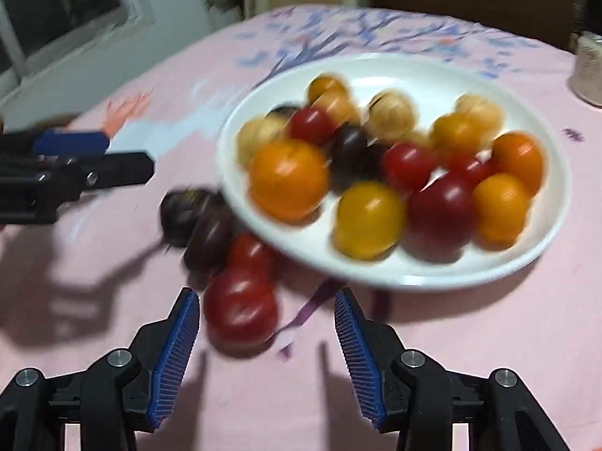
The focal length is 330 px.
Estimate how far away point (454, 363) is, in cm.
12.8
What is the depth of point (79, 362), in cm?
16.0
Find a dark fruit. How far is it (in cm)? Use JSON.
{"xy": [205, 254], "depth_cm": 16.8}
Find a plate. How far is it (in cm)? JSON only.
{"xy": [434, 85], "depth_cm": 27.0}
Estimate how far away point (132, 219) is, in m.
0.239
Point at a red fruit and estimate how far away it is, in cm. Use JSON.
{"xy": [312, 126], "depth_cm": 19.4}
